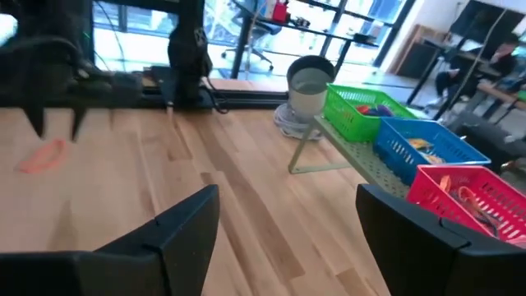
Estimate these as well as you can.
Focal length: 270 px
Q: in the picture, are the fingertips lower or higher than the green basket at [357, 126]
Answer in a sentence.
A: In the picture, the fingertips appear lower than the green basket at [357, 126].
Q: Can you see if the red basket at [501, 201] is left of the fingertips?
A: no
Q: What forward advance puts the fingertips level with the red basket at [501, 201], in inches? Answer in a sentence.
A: The along-axis distance from the fingertips to the red basket at [501, 201] works out to 8.5in.
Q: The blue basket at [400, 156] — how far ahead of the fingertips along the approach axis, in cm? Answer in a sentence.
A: Along the tool axis, the blue basket at [400, 156] sits beyond the tool tip by 26.6cm.
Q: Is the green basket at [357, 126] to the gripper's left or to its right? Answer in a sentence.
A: For alignment with the green basket at [357, 126], the direction of travel is right.
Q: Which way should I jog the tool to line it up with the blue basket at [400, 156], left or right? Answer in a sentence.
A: Relative to the end effector, the blue basket at [400, 156] falls on the right.
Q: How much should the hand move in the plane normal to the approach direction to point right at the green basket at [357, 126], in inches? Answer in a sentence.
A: Aligning the claw with the green basket at [357, 126] in the end effector's frame takes 5.1in to the right and 2.4in down.
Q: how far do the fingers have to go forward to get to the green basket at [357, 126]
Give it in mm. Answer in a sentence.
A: Counting only the direction the gripper points, the green basket at [357, 126] is ahead of the jaw tips by 313mm.
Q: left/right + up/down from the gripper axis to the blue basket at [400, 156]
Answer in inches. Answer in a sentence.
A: To line the gripper up with the blue basket at [400, 156] in its own frame, it should move 7.2in to the right and 3.7in down.
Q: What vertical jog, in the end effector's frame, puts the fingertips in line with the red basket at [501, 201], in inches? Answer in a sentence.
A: In gripper coordinates, the vertical correction needed to align with the red basket at [501, 201] is 5.5in down.
